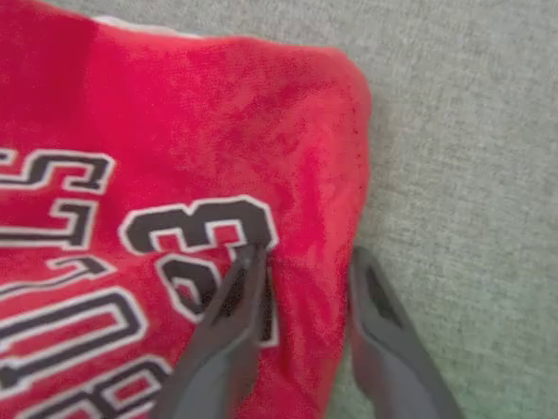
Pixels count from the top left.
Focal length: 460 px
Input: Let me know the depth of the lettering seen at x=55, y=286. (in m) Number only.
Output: 0.094
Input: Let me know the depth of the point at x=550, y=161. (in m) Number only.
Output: 0.113
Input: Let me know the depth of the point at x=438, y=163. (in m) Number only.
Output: 0.114
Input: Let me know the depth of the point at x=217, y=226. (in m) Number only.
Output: 0.105
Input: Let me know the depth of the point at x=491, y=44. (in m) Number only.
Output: 0.124
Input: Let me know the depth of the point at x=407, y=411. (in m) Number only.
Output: 0.063
